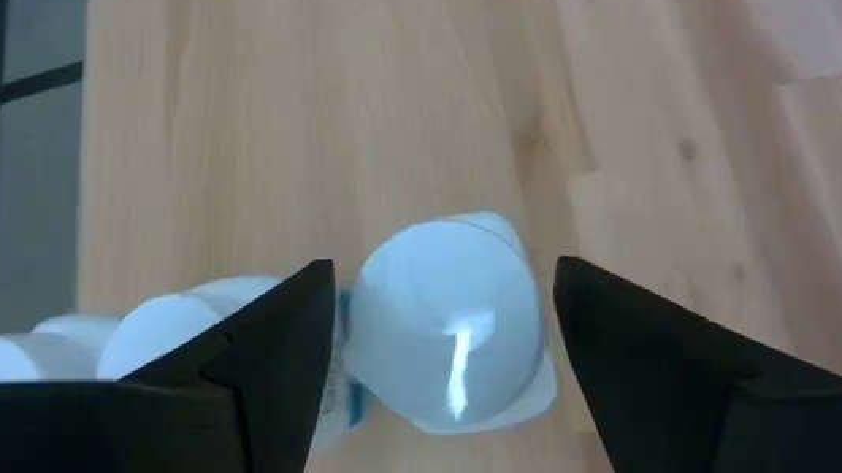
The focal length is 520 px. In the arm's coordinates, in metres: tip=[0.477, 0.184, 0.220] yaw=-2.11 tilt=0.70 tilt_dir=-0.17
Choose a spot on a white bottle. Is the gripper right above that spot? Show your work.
White bottle: pixel (449, 318)
Going straight down, the gripper lands at: (444, 282)
Error right in the picture ≈ 0.003 m
Error up in the picture ≈ -0.007 m
Picture right, in the arm's axes = (cos(yaw), sin(yaw)) = (cos(-2.11), sin(-2.11)) = (-0.513, -0.858)
Picture up, in the arm's axes = (-sin(yaw), cos(yaw)) = (0.858, -0.513)
Move = error right · picture right + error up · picture up = 0.003 · (-0.513, -0.858) + (-0.007) · (0.858, -0.513) = (-0.008, 0.001) m
Goal = tip + move = (0.477, 0.184) + (-0.008, 0.001) = (0.469, 0.185) m
Length of the move = √((-0.008)² + 0.001²) = 0.008 m
Lined up (within 0.02 m)? 0.008 < 0.02, so yes
